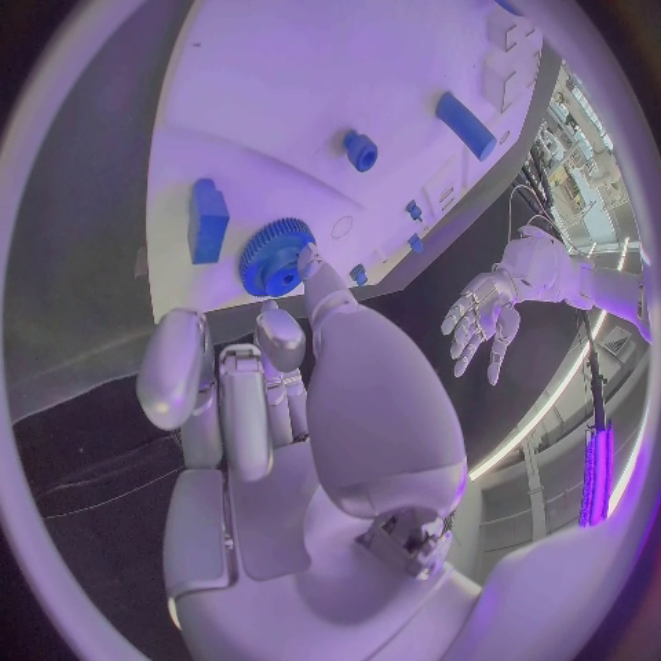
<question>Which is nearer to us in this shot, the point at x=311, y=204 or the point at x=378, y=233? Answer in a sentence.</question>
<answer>The point at x=311, y=204 is closer to the camera.</answer>
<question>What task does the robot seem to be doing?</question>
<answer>Handling a blue gear</answer>
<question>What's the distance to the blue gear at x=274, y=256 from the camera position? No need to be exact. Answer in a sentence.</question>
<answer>The blue gear at x=274, y=256 sits about 5 in away.</answer>
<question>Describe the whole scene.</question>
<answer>A wrist camera with a round, wide-angle view looks along a robot hand whose thumb is at a large blue gear on a white surface. Other blue parts, including blocks and smaller pieces, are spread over the surface, and a second robot hand is open on the right. The floor is dark, a bright indoor space with light strips is visible on the right, and everything has a purple tint.</answer>
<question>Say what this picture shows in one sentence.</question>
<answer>A pale robot hand reaches toward a blue toothed gear on a white surface that holds several other blue parts.</answer>
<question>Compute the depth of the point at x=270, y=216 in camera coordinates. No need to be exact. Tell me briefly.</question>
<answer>Looks like 4 in.</answer>
